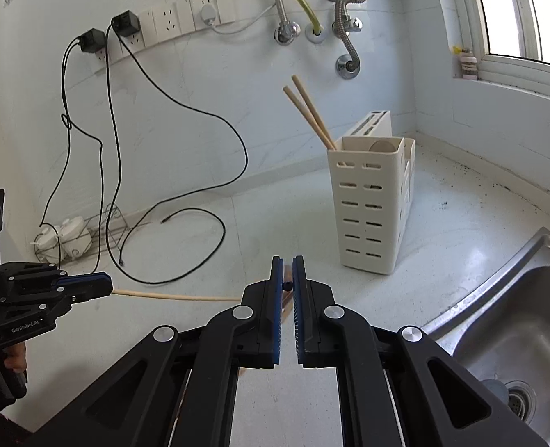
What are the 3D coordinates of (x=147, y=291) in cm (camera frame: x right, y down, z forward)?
(-21.8, 12.1, 38.5)

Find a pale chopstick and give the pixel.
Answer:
(171, 296)

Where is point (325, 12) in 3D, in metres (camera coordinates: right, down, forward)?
(0.114, -0.491, 0.428)

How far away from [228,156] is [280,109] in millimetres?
167

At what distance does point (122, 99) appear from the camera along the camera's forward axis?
44.5 cm

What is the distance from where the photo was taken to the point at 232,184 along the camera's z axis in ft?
1.993

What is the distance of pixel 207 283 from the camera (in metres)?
0.378

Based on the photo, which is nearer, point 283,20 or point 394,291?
point 394,291

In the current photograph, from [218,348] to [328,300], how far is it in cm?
4.5

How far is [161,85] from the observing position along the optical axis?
17.86 inches

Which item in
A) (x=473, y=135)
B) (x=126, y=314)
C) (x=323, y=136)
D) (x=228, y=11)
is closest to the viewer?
(x=323, y=136)

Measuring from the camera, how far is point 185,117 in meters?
0.506

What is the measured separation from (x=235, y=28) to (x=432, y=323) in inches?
24.51

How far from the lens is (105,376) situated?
4.9 cm

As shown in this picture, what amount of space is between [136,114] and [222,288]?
42.8 cm

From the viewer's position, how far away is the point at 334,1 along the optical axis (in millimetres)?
410

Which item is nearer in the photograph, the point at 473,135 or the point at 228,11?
the point at 228,11

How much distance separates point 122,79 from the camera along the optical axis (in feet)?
1.376
